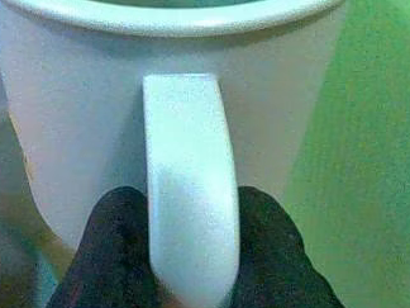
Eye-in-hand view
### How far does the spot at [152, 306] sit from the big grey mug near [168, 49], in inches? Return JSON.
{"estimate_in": 1.4}

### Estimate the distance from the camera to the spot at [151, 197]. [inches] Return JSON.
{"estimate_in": 2.7}

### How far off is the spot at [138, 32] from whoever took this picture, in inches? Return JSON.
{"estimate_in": 2.8}

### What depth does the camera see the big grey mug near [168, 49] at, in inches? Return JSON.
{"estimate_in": 3.0}

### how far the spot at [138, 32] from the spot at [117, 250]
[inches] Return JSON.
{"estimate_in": 1.2}

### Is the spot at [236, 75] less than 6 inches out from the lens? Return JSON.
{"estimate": true}

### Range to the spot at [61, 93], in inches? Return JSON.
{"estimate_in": 3.5}

